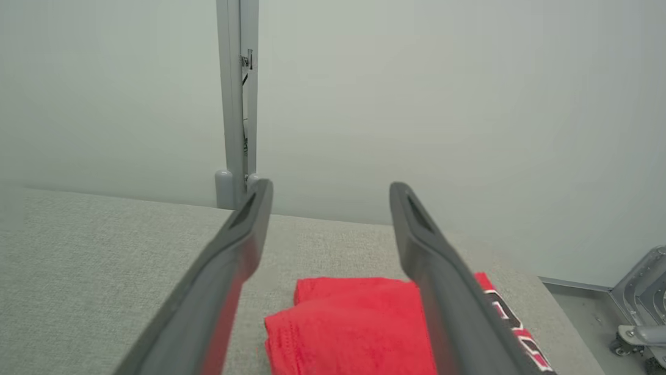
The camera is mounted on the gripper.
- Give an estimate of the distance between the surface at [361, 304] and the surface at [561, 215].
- 0.684 metres
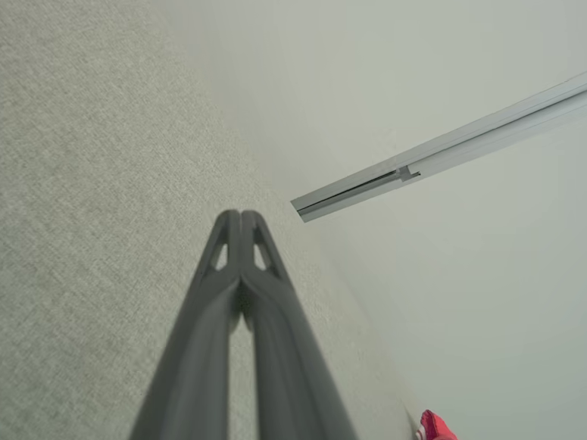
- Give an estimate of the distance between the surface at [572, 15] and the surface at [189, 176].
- 0.665 metres
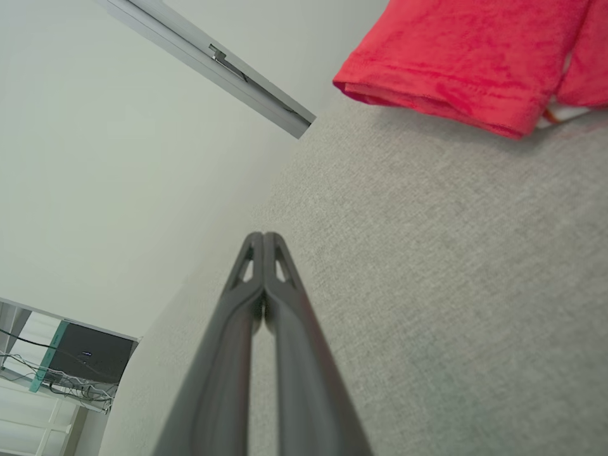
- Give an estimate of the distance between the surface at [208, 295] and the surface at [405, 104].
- 0.303 metres
